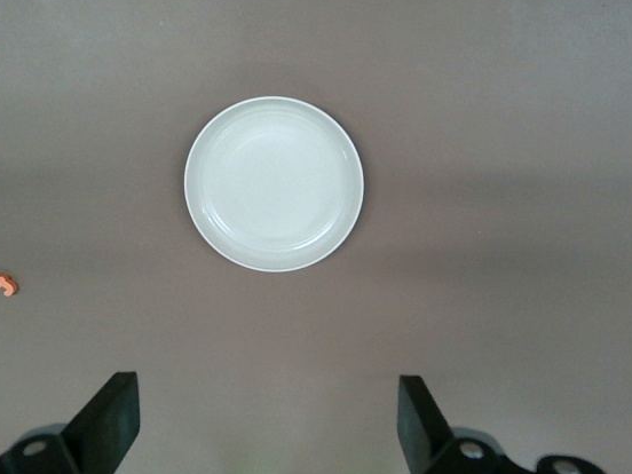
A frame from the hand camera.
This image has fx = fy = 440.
Prompt: Pixel (141, 56) or pixel (625, 392): which one is nearer the camera?
(A) pixel (625, 392)
(B) pixel (141, 56)
Response: (B)

Prompt: Determine whether pixel (57, 392) is positioned at a distance of less than 33 inches from the camera.
(A) No
(B) Yes
Response: (B)

Prompt: Tell me the distance from the viewpoint to pixel (171, 469).
(A) 17.8 inches
(B) 25.5 inches
(C) 36.5 inches
Response: (B)

Prompt: What's the z-distance of pixel (542, 278) from the camera?
(A) 5.7 inches
(B) 21.8 inches
(C) 11.1 inches
Response: (B)

Prompt: Checking: how far is pixel (141, 56) from pixel (377, 378)?
(A) 33.4 inches
(B) 19.2 inches
Response: (B)

